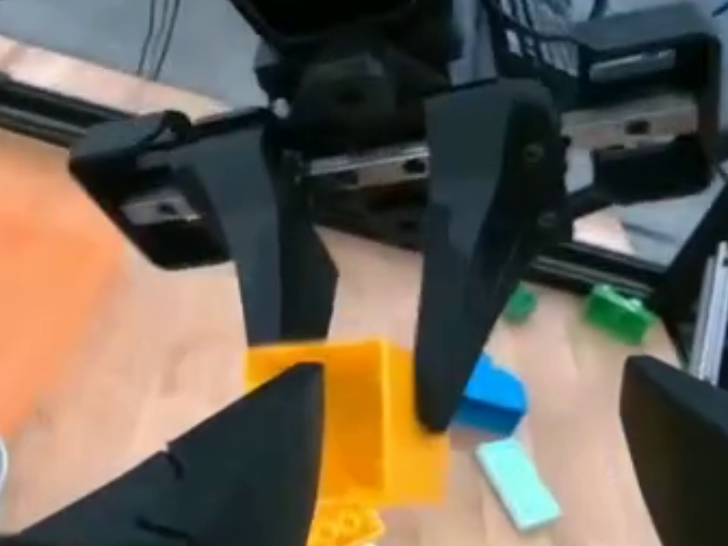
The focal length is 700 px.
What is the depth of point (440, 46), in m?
0.185
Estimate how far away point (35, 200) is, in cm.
53.9
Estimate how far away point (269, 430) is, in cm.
8.0
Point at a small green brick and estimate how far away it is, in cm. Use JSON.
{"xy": [618, 313], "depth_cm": 67.7}
